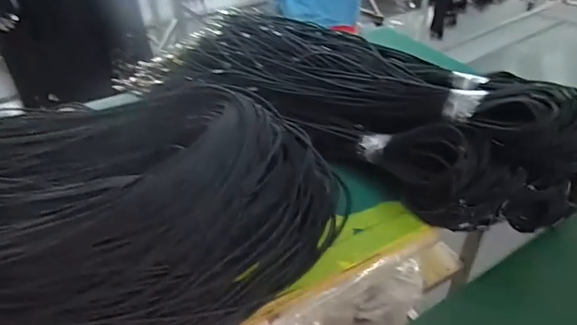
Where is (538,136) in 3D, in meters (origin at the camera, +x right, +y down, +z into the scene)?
(0.268, -0.028, 0.435)

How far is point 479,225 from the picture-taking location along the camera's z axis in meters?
0.510

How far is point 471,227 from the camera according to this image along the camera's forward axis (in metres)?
0.511

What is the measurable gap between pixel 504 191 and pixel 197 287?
36.6 cm

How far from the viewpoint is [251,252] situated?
464mm

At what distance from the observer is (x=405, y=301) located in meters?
0.794

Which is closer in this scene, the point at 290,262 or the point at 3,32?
the point at 290,262

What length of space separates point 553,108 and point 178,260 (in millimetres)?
425

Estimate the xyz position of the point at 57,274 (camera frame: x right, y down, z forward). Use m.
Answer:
(-0.229, 0.112, 0.429)

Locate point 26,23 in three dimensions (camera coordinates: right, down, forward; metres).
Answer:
(-0.973, -0.513, 1.653)

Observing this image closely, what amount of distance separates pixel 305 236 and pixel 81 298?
0.809ft

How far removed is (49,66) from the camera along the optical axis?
175.0cm

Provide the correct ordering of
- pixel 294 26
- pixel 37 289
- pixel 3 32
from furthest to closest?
pixel 3 32
pixel 294 26
pixel 37 289

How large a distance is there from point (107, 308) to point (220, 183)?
17.0 cm

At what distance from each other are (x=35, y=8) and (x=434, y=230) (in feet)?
5.629

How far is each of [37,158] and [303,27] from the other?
0.521 meters

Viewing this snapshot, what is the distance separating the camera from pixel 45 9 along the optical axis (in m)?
1.677

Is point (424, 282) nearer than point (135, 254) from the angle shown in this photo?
No

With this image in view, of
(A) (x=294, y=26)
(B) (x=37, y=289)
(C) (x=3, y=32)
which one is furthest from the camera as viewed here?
(C) (x=3, y=32)

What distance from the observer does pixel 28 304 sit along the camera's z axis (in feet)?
1.382

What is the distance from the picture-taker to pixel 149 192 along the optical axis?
43.7 centimetres

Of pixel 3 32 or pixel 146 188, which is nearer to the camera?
pixel 146 188

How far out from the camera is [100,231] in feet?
1.438
